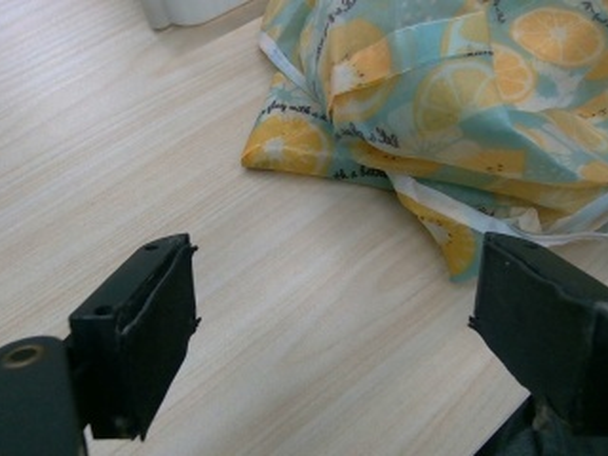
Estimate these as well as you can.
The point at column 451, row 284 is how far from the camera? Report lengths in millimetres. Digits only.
169

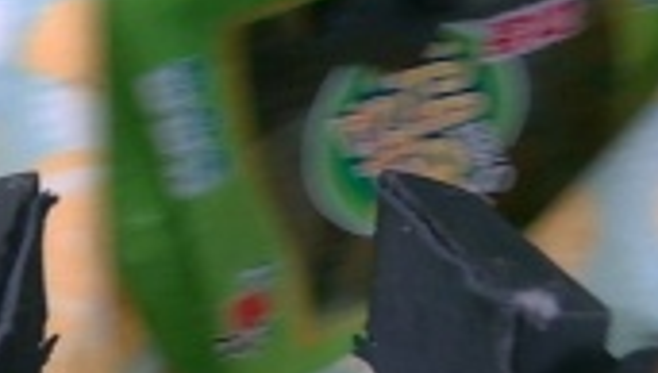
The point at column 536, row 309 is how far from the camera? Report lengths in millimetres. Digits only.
76

